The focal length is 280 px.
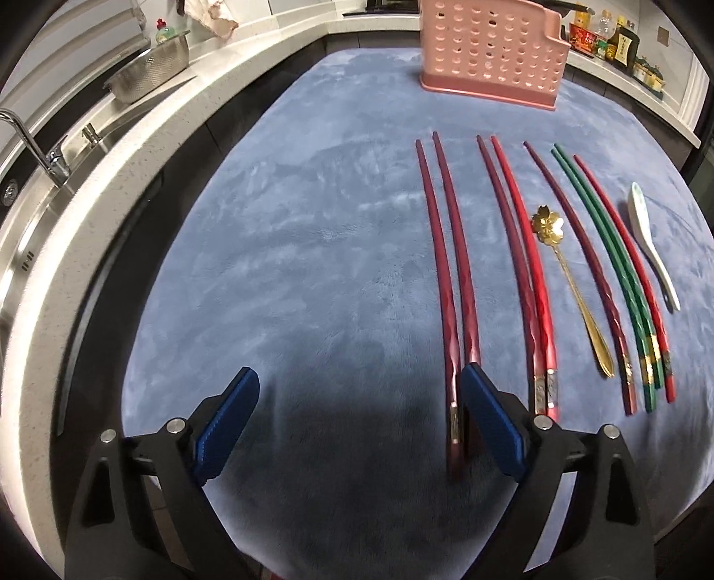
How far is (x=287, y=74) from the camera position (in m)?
0.394

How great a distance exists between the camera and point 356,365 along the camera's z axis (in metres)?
0.135

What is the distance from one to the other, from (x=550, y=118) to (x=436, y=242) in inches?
10.63

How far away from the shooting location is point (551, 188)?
173 millimetres

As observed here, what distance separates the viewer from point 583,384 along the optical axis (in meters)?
0.110

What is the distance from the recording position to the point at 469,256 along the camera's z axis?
15.5cm

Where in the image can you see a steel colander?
(147, 67)

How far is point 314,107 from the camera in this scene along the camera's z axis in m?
0.264

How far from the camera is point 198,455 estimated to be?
0.195 feet

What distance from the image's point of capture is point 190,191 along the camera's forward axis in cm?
27.8

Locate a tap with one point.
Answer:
(48, 161)

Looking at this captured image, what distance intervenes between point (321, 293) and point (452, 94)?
288mm

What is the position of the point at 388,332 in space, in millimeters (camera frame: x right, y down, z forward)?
(16, 22, 141)

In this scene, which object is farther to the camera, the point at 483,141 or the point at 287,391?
the point at 483,141

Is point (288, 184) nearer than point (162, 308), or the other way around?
point (162, 308)

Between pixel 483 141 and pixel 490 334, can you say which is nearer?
pixel 490 334

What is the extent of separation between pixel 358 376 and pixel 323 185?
14.0 cm

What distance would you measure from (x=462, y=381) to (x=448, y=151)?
18.3 centimetres

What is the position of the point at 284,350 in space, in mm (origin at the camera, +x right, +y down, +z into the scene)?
(-40, 33, 144)
